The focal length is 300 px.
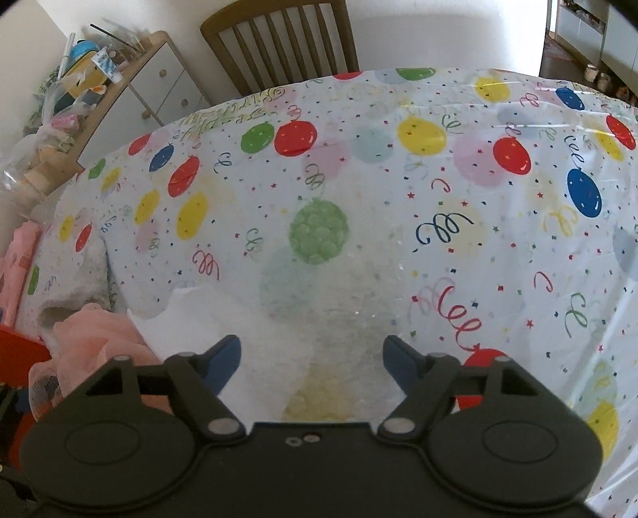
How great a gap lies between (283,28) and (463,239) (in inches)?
34.43

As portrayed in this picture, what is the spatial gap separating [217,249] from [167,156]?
0.583 feet

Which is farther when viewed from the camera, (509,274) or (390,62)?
(390,62)

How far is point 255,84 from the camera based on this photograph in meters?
0.849

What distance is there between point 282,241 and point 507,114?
0.235 m

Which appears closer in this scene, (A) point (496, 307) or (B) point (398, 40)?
(A) point (496, 307)

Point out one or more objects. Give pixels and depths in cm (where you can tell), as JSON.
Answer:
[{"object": "pouf", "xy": [92, 338]}, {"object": "white sheet", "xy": [207, 319], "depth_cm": 20.5}, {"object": "clear bubble-wrap sheet", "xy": [347, 302]}]

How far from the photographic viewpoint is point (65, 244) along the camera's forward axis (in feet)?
1.059

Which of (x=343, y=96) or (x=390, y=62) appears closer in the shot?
(x=343, y=96)

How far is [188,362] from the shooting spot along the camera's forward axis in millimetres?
93

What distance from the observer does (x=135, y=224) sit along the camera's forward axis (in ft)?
0.909

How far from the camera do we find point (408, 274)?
179 millimetres

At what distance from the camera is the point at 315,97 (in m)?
0.273

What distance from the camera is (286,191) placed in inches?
9.09

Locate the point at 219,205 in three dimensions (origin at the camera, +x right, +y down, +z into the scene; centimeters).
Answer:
(-8.2, -5.8, 24.6)

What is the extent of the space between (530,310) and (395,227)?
106 mm

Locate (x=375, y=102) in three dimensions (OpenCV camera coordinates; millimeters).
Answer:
(58, -161, 247)

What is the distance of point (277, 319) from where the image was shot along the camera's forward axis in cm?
19.1
